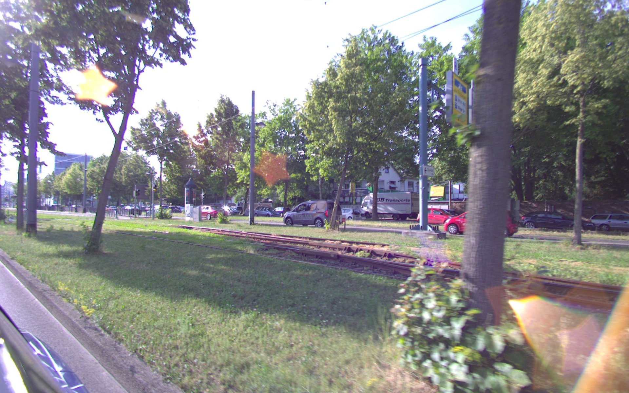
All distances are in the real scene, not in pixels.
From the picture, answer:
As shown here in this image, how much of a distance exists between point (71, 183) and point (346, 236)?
2029 inches

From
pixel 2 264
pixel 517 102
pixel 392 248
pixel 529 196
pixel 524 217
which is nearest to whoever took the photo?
pixel 517 102

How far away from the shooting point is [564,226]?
69.5ft

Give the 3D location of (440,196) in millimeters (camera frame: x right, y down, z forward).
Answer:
(17665, 84, 44032)

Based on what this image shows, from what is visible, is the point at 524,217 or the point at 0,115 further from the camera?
the point at 524,217

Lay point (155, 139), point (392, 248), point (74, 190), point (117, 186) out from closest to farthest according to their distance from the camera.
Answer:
point (392, 248)
point (155, 139)
point (74, 190)
point (117, 186)

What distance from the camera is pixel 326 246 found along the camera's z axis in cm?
1100

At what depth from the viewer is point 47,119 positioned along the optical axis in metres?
17.0

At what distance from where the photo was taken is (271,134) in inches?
1550

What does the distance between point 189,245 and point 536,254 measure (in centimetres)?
1035

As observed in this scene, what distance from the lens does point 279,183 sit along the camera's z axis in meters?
48.2

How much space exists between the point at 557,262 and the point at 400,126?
8656mm

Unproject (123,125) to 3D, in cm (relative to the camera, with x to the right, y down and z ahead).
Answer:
(-491, -179, 861)

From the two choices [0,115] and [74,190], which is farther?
[74,190]

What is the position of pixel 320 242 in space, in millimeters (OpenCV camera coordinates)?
(381, 1596, 11471)

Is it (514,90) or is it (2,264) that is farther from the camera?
(2,264)

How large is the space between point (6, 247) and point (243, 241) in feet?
23.0

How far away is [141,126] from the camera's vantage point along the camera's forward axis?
97.0 feet

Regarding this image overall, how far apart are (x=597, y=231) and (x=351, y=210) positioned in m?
14.7

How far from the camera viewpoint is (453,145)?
2465 centimetres

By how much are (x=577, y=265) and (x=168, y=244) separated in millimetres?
11461

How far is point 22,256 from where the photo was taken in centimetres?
809

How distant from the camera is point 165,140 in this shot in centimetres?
2822
